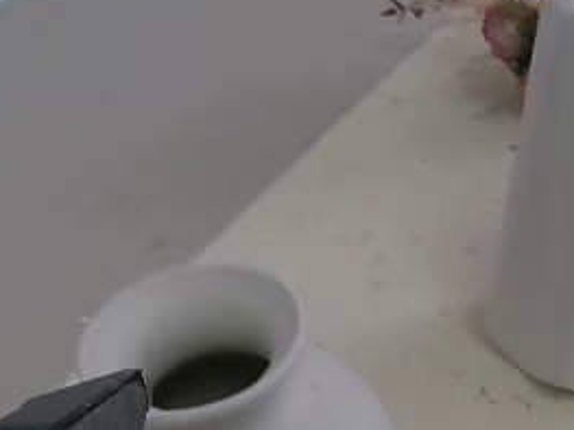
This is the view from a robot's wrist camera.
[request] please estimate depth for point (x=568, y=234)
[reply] 0.280 m
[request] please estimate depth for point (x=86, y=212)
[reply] 0.483 m
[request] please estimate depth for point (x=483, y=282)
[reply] 0.377 m
